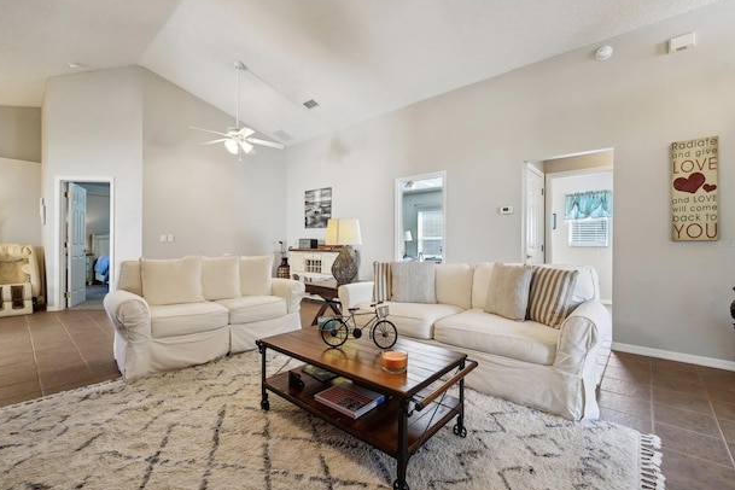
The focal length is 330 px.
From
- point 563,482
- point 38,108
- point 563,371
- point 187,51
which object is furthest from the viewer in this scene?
point 38,108

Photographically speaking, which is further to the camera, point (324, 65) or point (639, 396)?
point (324, 65)

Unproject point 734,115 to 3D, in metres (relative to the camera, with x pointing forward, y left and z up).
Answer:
(2.71, -3.09, 1.09)

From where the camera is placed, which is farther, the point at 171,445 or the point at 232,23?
the point at 232,23

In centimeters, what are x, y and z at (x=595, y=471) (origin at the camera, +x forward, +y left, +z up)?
(151, -106, -105)

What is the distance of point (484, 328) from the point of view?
2298mm

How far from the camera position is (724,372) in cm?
269

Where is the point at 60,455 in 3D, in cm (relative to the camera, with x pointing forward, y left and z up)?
(160, 149, -103)

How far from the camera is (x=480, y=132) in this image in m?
4.12

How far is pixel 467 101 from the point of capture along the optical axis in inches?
165

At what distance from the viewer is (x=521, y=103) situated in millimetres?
3778

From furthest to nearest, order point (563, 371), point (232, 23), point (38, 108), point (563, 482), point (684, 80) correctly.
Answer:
1. point (38, 108)
2. point (232, 23)
3. point (684, 80)
4. point (563, 371)
5. point (563, 482)

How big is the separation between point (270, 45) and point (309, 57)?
50cm

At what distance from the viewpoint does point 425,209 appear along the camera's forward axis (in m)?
8.41

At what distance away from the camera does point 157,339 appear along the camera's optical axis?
2.59 meters

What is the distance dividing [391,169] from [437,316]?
2.98 m

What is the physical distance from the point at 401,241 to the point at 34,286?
18.1 ft

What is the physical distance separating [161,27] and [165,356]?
415 cm

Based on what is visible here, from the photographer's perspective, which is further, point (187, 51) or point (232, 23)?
point (187, 51)

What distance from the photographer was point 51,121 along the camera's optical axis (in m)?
4.75

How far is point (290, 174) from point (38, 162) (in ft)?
13.6

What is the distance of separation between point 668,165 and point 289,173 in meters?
5.88

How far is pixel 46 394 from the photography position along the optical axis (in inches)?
90.0
